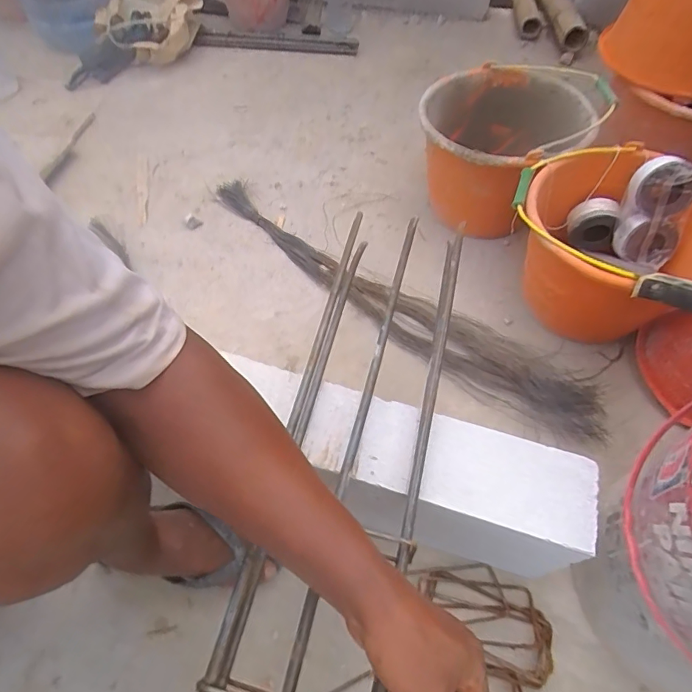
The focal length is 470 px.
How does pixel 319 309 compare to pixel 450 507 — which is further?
pixel 319 309

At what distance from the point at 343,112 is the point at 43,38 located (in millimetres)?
970

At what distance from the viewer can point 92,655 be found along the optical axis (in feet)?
1.993

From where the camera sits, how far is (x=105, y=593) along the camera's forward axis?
2.089ft

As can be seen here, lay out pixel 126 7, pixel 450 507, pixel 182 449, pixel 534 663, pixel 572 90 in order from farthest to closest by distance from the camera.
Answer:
pixel 126 7 > pixel 572 90 > pixel 534 663 > pixel 450 507 > pixel 182 449

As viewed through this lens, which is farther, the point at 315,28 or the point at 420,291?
the point at 315,28

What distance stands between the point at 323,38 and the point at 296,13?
0.265 metres

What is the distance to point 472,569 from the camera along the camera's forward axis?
0.642 m

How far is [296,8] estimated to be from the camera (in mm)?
1723

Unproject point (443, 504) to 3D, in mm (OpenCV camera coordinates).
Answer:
(102, 166, 487)

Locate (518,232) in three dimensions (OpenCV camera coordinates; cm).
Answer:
(38.1, -25.1, 102.7)

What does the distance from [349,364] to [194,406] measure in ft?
1.787

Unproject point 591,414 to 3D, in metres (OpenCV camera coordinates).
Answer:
(0.394, 0.110, 0.748)

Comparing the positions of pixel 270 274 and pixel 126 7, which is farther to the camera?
pixel 126 7

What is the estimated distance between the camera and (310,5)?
1.653 m

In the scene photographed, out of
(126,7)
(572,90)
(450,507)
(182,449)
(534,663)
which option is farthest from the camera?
(126,7)

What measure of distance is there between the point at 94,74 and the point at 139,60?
0.467ft

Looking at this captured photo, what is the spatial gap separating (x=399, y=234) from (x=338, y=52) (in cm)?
88.7

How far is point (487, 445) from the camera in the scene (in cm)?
52.3

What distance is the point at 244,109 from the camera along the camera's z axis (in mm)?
1353

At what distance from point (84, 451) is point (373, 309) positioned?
68.6 centimetres

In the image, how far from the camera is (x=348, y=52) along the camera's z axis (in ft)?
4.975

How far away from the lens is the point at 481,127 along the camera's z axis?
3.494 feet
